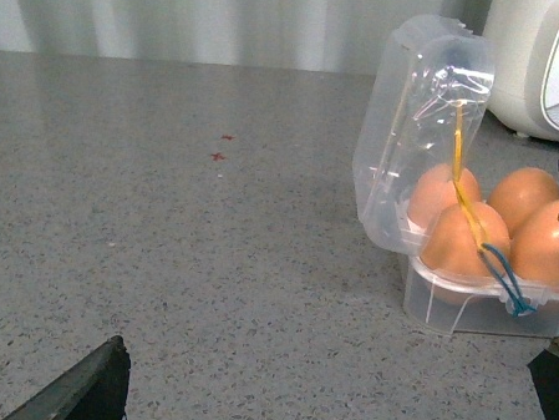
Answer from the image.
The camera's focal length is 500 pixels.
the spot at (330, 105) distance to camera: 24 inches
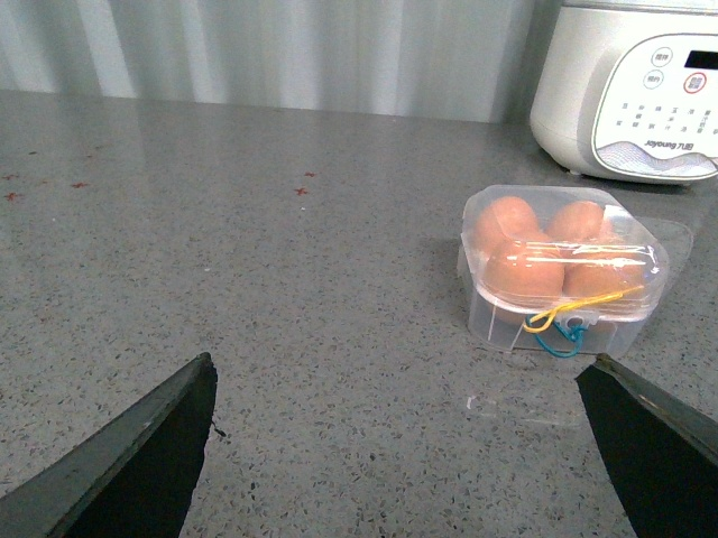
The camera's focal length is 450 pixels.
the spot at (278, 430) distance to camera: 8 inches
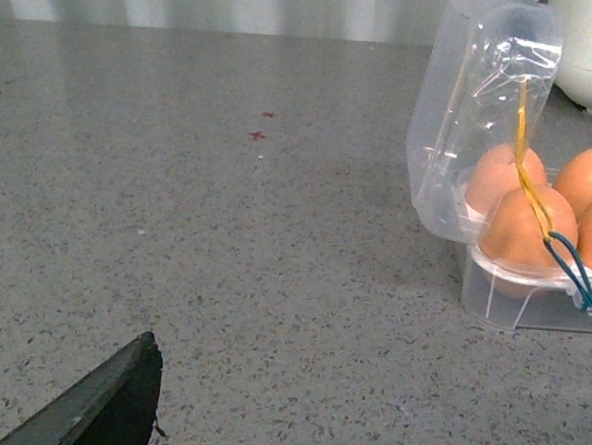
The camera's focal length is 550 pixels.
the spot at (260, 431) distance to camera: 8 inches
